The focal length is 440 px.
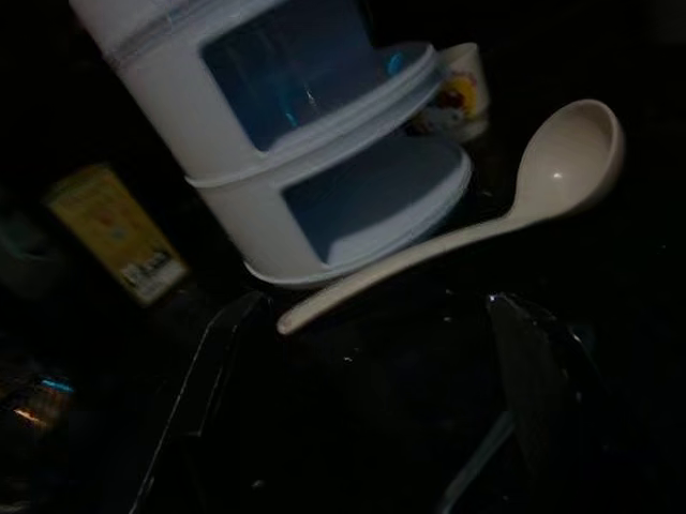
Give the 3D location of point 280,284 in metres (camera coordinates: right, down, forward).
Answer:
(-0.052, 0.022, 0.344)

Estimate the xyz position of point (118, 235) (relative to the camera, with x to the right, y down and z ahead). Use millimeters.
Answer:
(-221, -21, 420)

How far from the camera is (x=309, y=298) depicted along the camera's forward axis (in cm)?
33.2

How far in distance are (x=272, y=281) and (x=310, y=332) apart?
56 millimetres

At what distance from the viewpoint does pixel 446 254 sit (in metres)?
0.30

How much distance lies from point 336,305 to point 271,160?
11.0 cm

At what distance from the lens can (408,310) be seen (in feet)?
0.97

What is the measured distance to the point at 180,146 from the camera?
299 millimetres

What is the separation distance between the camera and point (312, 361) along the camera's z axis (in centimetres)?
29.4

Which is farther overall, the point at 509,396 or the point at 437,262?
the point at 437,262

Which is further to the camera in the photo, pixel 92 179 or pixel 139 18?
pixel 92 179

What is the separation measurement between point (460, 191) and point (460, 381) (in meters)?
0.17

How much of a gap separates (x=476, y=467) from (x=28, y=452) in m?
0.30

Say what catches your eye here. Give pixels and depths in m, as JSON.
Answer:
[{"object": "white ladle", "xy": [473, 238], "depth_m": 0.292}]

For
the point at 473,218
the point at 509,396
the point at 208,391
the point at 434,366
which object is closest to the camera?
the point at 208,391

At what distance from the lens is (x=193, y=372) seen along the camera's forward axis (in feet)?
0.24

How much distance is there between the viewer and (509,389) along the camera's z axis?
96 millimetres

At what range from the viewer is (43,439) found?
12.15 inches
